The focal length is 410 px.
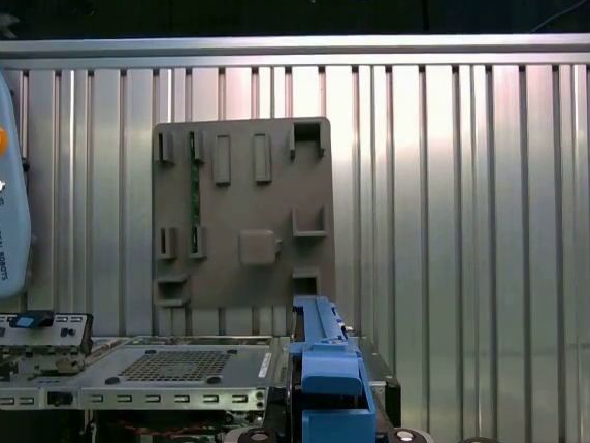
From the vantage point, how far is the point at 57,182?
48.9 centimetres

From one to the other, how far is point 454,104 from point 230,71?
270mm

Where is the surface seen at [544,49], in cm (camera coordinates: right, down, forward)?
(29.7, -20.5, 48.4)

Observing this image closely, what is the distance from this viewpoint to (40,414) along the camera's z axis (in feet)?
1.395

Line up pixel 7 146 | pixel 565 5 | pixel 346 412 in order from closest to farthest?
pixel 346 412, pixel 7 146, pixel 565 5

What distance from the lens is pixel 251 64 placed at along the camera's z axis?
490mm

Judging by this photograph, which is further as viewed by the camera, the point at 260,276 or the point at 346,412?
the point at 260,276

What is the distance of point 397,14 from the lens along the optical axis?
134.5cm

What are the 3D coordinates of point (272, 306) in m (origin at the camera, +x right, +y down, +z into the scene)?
(-0.026, 0.099, 0.474)

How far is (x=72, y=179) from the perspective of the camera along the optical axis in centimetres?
48.8

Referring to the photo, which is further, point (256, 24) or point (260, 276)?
point (256, 24)

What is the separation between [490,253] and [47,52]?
58.0 centimetres

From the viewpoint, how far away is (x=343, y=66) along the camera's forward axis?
0.489m

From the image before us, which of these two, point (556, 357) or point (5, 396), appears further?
point (556, 357)

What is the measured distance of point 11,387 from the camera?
1.007ft

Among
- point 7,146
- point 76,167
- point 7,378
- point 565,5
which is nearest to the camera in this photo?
point 7,378

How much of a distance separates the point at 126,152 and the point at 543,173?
0.495 meters

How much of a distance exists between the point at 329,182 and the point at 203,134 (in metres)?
0.156

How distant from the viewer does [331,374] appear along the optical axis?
11.6cm

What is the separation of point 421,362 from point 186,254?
300mm

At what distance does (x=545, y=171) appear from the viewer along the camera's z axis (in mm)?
478

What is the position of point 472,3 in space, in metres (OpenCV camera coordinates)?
(0.586, -0.716, 1.347)

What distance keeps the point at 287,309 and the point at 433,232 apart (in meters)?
0.193
